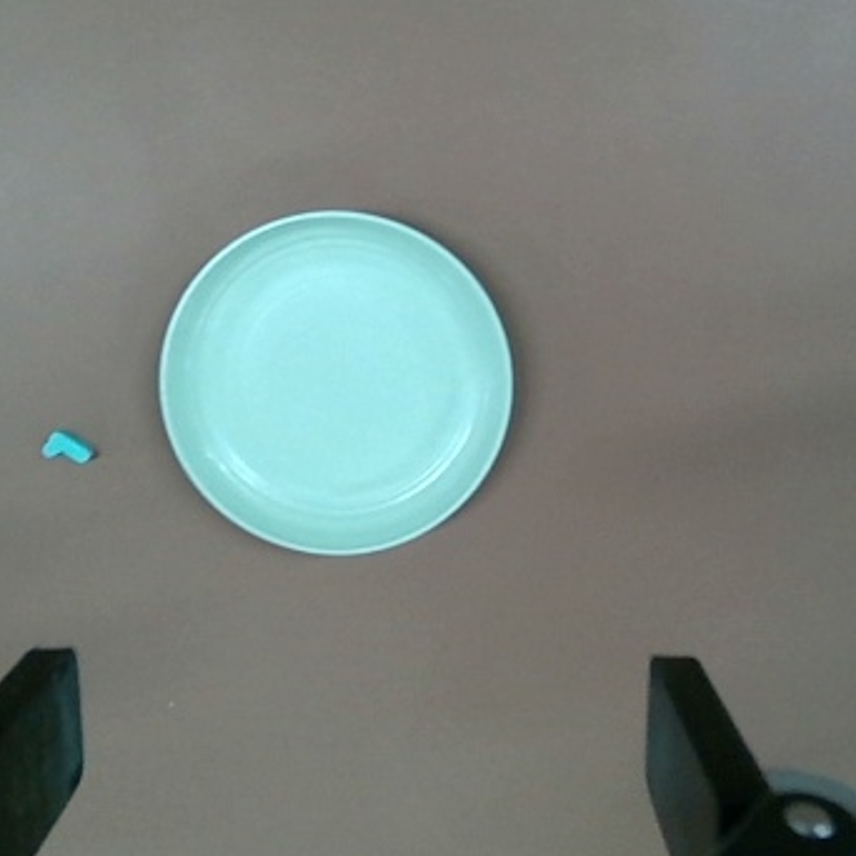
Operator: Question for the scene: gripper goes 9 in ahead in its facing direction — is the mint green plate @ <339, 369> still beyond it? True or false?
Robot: True.
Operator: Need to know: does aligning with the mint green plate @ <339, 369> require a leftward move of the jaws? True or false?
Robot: True.
